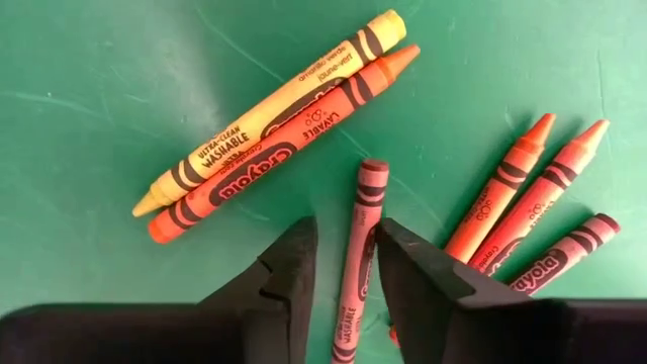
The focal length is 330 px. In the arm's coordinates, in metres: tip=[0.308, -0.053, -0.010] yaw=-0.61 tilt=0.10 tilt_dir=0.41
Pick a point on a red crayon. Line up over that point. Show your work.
Red crayon: pixel (356, 257)
Going straight down, the gripper lands at: (353, 234)
Offset right in the image ≈ 0.000 m
Offset up in the image ≈ -0.006 m
Image right, in the arm's axes = (cos(yaw), sin(yaw)) = (cos(-0.61), sin(-0.61)) = (0.820, -0.573)
Image up, in the arm's axes = (-sin(yaw), cos(yaw)) = (0.573, 0.820)
Move = offset right × image right + offset up × image up = 0.000 × (0.820, -0.573) + (-0.006) × (0.573, 0.820) = (-0.003, -0.005) m
New position = tip + move = (0.308, -0.053) + (-0.003, -0.005) = (0.305, -0.058) m
Length of the move = √((-0.003)² + (-0.005)²) = 0.006 m
Already lined up (within 0.02 m)? 0.006 < 0.02, so yes
